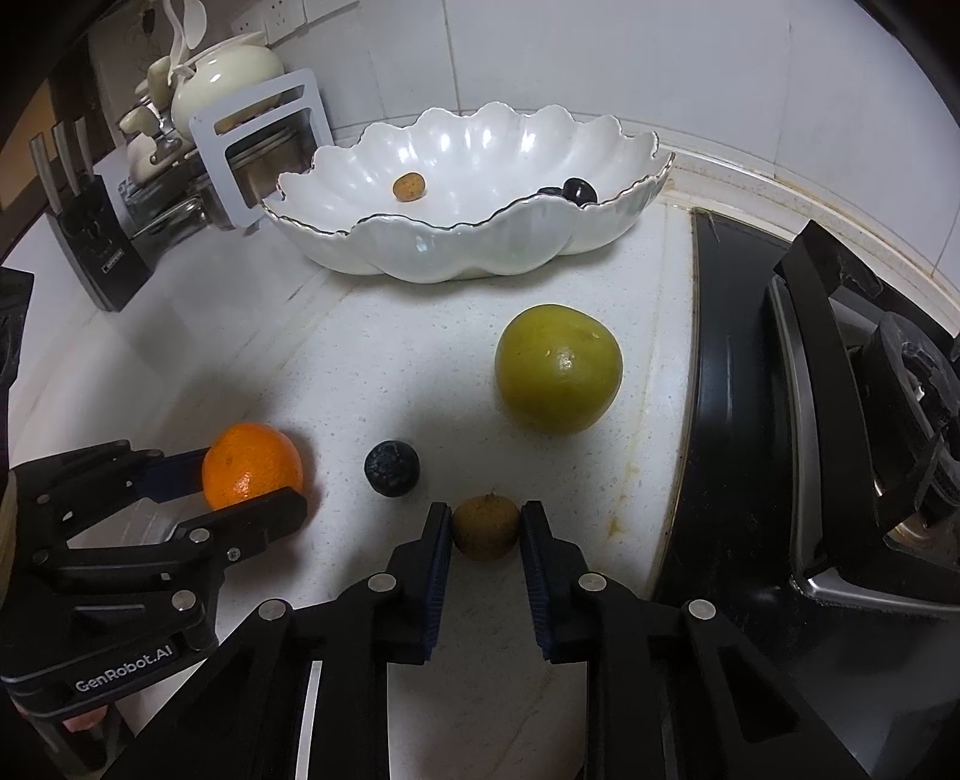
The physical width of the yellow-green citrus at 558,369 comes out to 5 cm.
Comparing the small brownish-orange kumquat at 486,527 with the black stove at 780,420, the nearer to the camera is the small brownish-orange kumquat.
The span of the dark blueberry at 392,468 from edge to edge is 2 cm.
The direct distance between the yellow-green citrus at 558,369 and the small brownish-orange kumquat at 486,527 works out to 5 cm.
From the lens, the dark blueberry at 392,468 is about 13 cm away.
